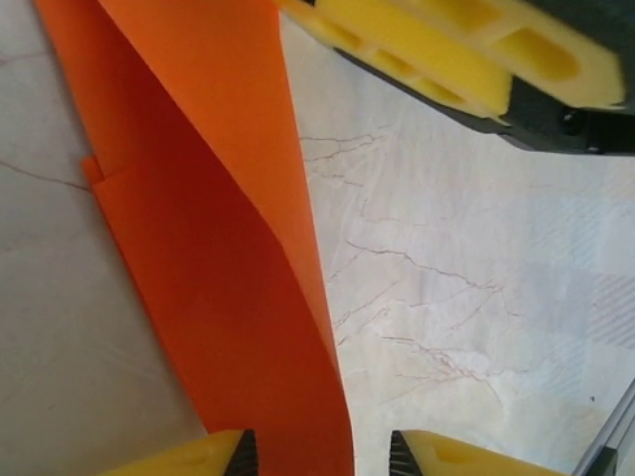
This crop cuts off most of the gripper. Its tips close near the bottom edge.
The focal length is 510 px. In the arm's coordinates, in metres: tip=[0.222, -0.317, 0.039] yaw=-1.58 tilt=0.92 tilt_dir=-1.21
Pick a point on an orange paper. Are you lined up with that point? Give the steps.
Orange paper: at (168, 48)
Spot straight below the gripper: (285, 440)
Error right in the picture: about -0.018 m
Error up in the picture: about 0.070 m
Picture right, in the arm's axes = (cos(yaw), sin(yaw)) = (cos(-1.58), sin(-1.58)) = (-0.009, -1.000)
Picture up, in the arm's axes = (-sin(yaw), cos(yaw)) = (1.000, -0.009)
Move = error right * picture right + error up * picture up = -0.018 * (-0.009, -1.000) + 0.070 * (1.000, -0.009) = (0.070, 0.017) m
Target = tip + move = (0.222, -0.317) + (0.070, 0.017) = (0.292, -0.300) m
Distance to move = sqrt(0.070^2 + 0.017^2) = 0.072 m
Lined up (within 0.02 m)? 0.072 >= 0.02, so no
